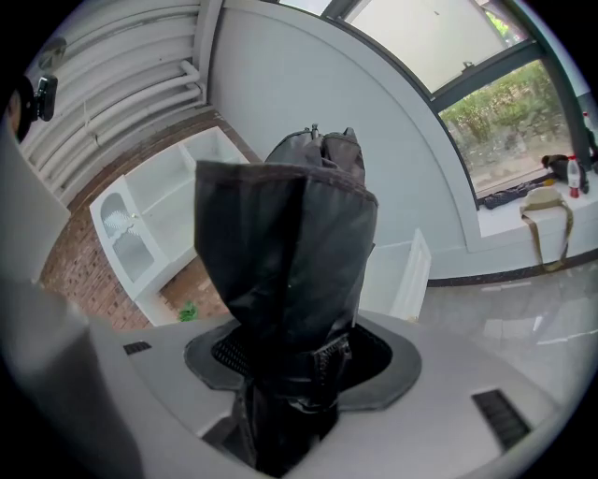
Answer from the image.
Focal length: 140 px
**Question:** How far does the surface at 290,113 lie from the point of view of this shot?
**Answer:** ~74.9 centimetres

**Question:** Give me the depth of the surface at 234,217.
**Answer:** ~4.9 centimetres

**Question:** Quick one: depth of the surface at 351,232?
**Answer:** ~6.2 centimetres

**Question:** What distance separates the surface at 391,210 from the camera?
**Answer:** ~77.4 centimetres

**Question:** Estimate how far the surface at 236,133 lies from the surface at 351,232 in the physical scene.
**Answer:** ~171.3 centimetres

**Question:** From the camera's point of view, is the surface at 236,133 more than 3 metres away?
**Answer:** no

